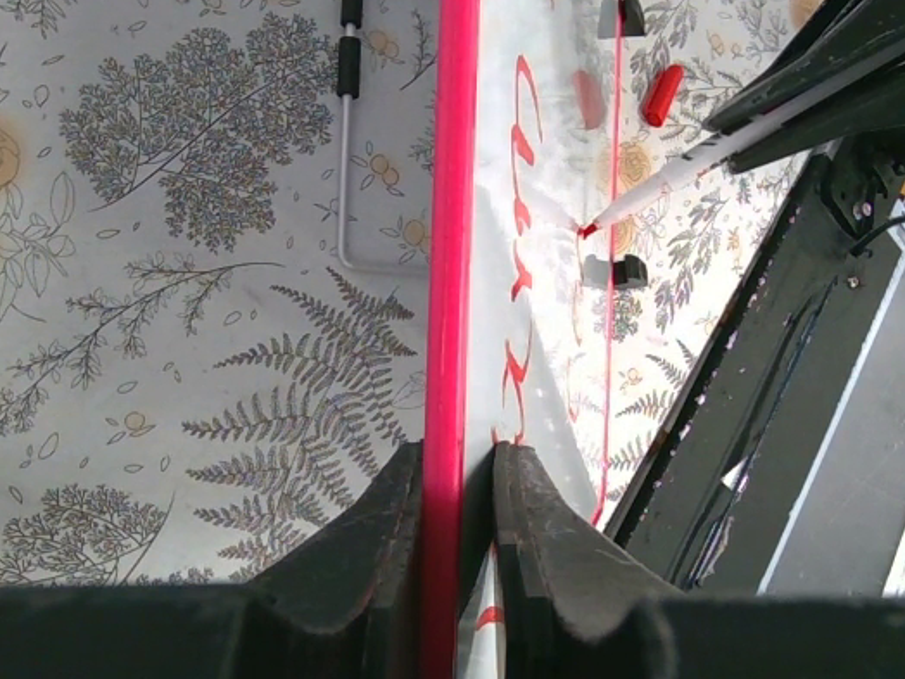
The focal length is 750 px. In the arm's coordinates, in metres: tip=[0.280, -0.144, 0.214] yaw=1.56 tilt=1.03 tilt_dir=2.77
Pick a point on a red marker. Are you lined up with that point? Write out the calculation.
Red marker: at (667, 83)
Spot straight below the gripper: (238, 434)
Error right in the image ≈ 0.248 m
Error up in the image ≈ 0.212 m
Image right, in the arm's axes = (cos(yaw), sin(yaw)) = (cos(1.56), sin(1.56)) = (0.011, 1.000)
Image up, in the arm's axes = (-sin(yaw), cos(yaw)) = (-1.000, 0.011)
Move = error right · image right + error up · image up = 0.248 · (0.011, 1.000) + 0.212 · (-1.000, 0.011) = (-0.209, 0.250) m
Goal = tip + move = (0.280, -0.144) + (-0.209, 0.250) = (0.071, 0.106) m
Distance to move = √((-0.209)² + 0.250²) = 0.326 m
Lined up (within 0.02 m)? 0.326 ≥ 0.02, so no
